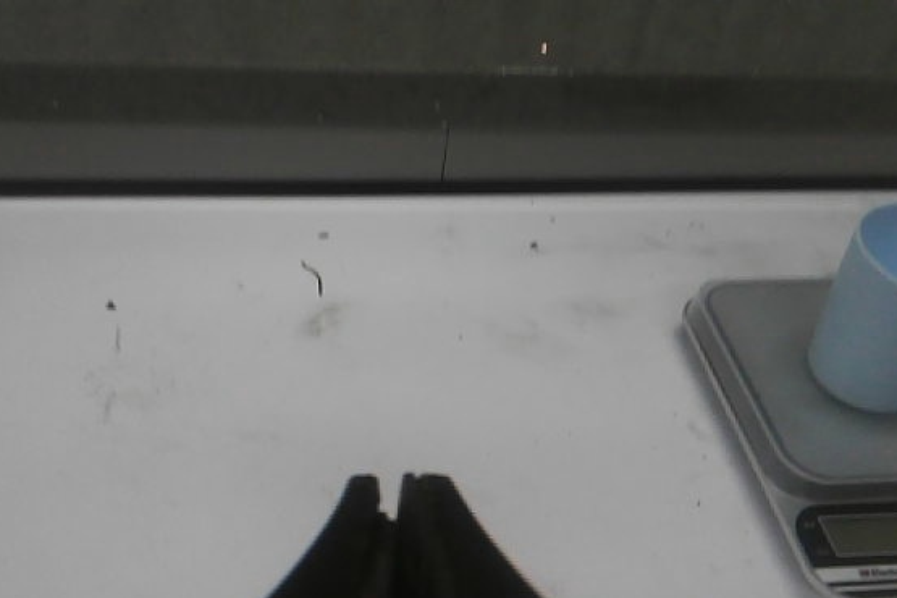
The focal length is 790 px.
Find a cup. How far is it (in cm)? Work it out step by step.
Location: (863, 354)
Endpoints: (863, 217), (863, 409)
Size in pixels = 409 - 217 = 192 px
True size: about 9.7 cm
Distance from the camera = focal length * true size / size in pixels = 790 * 9.7 / 192 = 39.9 cm
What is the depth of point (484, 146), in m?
0.561
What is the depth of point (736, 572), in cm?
38.0
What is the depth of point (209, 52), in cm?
51.1
